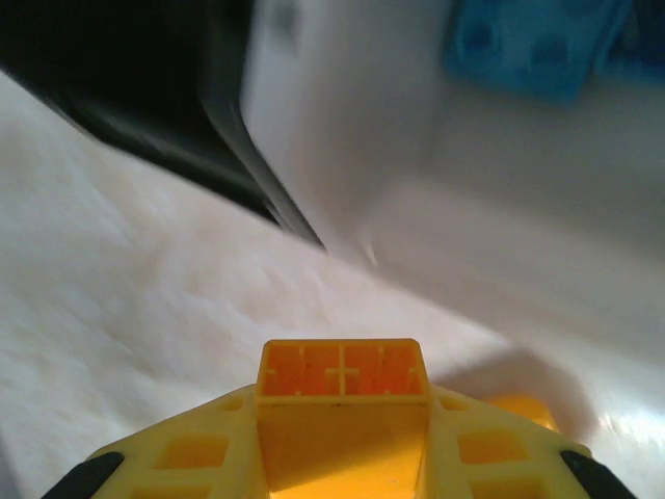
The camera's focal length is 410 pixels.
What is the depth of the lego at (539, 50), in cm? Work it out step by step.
True size ≈ 3.1 cm
Edge pixels: (447, 50), (597, 50)
Size in the image = 597 − 447 = 150 px
Depth = focal length × true size / size in the image = 410 × 3.1 / 150 = 8.5 cm
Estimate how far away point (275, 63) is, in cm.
6.4
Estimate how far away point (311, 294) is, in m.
0.173
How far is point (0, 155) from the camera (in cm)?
27.6
